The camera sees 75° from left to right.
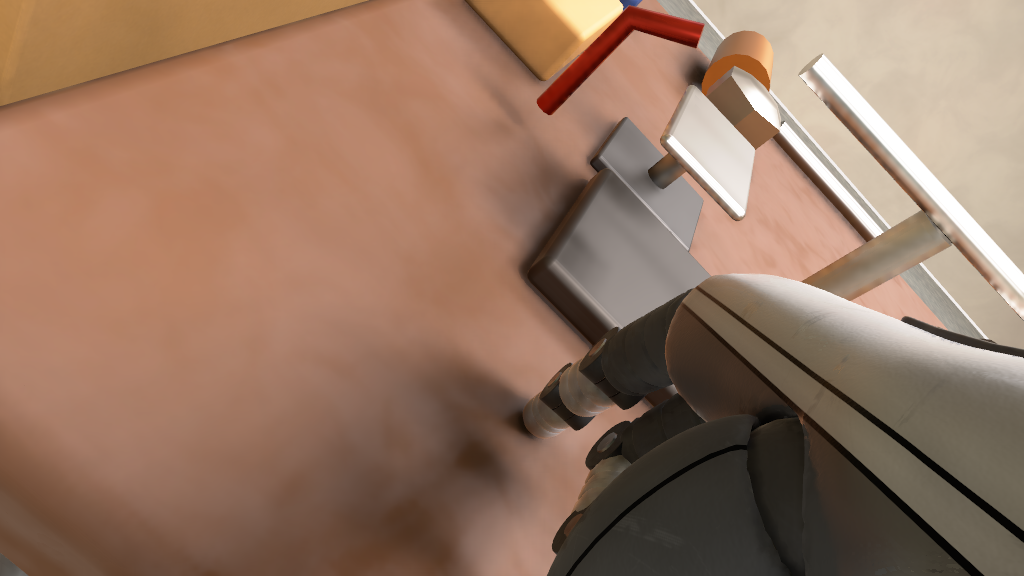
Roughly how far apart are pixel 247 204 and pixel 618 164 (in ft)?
0.691

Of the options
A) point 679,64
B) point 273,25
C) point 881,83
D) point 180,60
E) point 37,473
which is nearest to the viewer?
point 37,473

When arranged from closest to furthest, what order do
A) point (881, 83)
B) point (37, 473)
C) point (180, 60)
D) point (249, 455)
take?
point (37, 473), point (249, 455), point (180, 60), point (881, 83)

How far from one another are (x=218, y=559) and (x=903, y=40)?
5154 mm

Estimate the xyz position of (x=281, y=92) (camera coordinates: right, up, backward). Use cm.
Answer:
(-7.6, 6.4, -22.1)

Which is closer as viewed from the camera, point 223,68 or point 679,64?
point 223,68

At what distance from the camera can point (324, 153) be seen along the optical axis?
8.61 inches

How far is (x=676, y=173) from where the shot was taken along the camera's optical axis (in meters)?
0.360

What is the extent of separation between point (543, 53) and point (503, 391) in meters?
0.206

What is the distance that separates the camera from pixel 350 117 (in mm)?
238

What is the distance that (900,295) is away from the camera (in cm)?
63.8

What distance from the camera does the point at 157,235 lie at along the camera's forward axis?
0.164 metres

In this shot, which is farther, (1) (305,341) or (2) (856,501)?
(1) (305,341)

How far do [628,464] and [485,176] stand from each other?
0.148 m

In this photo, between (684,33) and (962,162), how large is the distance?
523.6cm

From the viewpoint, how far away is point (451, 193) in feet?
0.829

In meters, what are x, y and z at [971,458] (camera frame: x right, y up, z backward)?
(0.041, -0.015, -0.060)

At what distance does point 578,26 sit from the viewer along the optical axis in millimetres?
339

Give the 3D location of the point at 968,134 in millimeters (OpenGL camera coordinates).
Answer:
(3007, 1011, -4432)

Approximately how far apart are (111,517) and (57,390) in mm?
27

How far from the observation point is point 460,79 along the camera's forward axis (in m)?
0.304

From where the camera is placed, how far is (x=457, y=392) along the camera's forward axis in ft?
0.658

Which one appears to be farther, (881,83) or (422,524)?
(881,83)
